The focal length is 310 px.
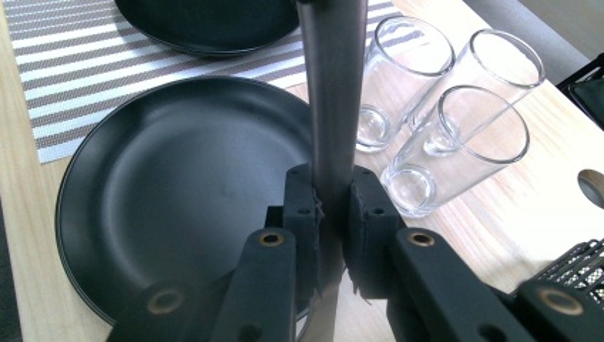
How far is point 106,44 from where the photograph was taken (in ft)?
1.04

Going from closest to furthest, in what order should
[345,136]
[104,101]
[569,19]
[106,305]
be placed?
[345,136] < [106,305] < [104,101] < [569,19]

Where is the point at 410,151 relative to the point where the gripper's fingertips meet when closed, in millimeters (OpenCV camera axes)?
(73, -20, 118)

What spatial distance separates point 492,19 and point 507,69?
1794mm

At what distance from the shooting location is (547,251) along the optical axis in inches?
11.30

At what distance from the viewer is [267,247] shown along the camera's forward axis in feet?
0.22

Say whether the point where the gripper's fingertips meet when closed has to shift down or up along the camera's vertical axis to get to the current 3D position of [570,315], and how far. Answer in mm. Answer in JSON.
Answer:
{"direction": "down", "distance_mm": 16}

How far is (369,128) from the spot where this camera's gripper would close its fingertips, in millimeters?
174

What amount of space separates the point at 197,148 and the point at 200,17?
0.588ft

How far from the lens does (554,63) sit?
1543 millimetres

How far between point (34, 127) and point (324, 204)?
294 mm

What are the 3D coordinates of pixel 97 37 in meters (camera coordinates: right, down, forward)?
(-0.212, -0.138, 0.319)

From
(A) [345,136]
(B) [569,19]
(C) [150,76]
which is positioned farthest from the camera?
(B) [569,19]

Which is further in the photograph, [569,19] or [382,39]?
[569,19]

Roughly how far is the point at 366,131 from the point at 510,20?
186.7 centimetres

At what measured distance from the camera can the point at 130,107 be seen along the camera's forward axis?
0.25 meters

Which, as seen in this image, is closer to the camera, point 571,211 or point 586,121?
point 571,211

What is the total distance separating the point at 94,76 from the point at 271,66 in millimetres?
173

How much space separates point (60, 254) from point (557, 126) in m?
0.51

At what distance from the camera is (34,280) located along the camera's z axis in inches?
8.27

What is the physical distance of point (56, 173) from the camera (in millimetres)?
246

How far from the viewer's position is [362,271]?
77mm

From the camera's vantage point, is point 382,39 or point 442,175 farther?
point 382,39

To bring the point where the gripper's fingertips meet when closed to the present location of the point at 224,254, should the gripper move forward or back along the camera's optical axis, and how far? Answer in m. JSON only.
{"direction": "forward", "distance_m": 0.108}

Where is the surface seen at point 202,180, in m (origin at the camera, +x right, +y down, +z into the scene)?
(-0.078, 0.008, 0.247)

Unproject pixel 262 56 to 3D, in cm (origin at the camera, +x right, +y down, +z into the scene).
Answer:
(-4.3, -12.7, 34.5)

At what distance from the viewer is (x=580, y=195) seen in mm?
326
